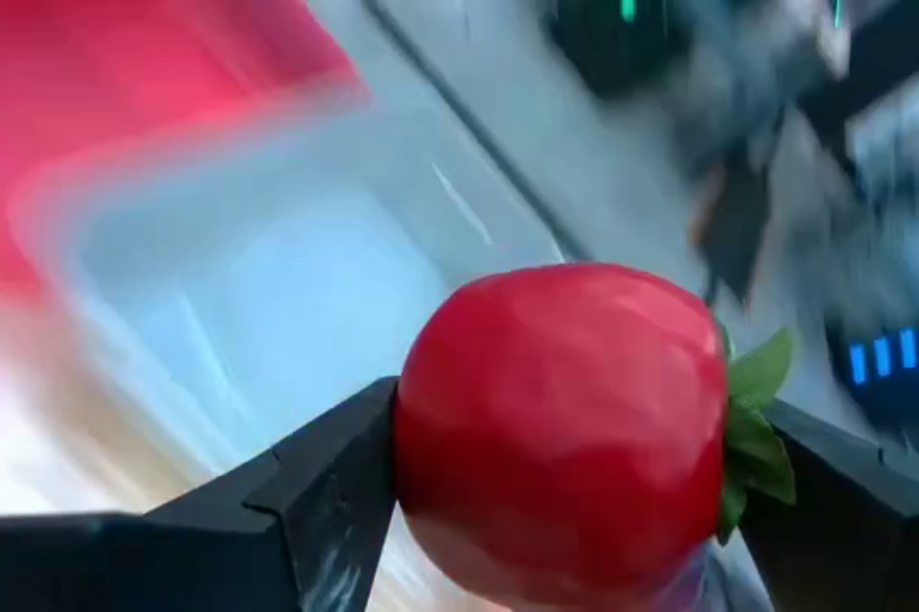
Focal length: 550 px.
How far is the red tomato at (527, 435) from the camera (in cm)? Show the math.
Physical span ≈ 5.1 cm
Endpoints: (395, 433), (722, 439)
Span in the image = sqrt((722 - 395)^2 + (439 - 433)^2) = 327 px
Depth = focal length * physical span / span in the image = 550 * 5.1 / 327 = 8.6 cm
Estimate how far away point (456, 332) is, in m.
0.090
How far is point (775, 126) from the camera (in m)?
3.320
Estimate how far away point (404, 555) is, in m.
0.266
